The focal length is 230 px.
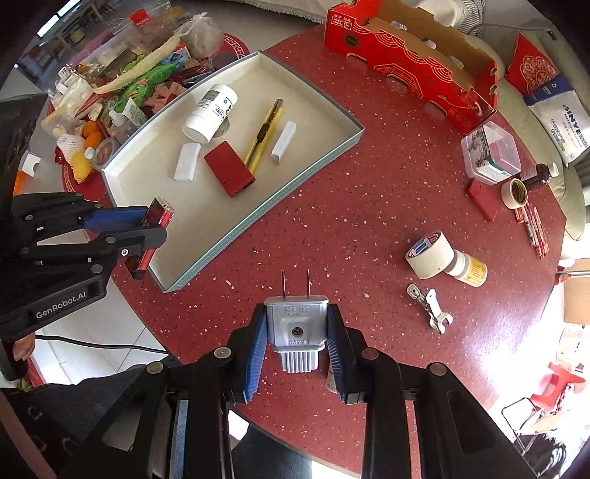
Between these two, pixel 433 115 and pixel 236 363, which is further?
pixel 433 115

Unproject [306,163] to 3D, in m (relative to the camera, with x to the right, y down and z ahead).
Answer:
(0.011, -0.104, 0.253)

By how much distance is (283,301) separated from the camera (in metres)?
0.110

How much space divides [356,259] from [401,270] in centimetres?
5.9

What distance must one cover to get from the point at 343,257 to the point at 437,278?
133mm

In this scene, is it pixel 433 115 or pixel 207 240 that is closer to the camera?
pixel 207 240

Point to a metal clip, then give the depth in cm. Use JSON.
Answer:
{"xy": [429, 306], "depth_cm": 22.4}

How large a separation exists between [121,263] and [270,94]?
12.24 inches

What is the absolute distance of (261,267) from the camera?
0.249 m

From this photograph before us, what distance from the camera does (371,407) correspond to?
54 millimetres

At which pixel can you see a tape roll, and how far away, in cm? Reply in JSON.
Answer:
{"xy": [429, 254], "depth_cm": 20.7}

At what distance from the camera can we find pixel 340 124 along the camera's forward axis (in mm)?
250

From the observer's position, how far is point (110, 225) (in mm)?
128

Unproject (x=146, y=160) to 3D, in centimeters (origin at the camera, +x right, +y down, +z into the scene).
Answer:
(-21.1, -12.7, 24.9)

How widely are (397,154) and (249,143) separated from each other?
193 millimetres

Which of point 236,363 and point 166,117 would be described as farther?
point 166,117

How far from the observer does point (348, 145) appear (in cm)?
24.4

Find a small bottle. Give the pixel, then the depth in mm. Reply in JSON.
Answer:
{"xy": [470, 269], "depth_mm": 220}

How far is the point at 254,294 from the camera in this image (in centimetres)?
24.6

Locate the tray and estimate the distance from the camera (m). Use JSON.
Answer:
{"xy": [256, 214], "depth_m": 0.225}

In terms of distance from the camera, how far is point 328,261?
9.88 inches

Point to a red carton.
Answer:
[409,59]

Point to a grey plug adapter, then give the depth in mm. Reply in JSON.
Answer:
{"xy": [297, 324], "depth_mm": 110}
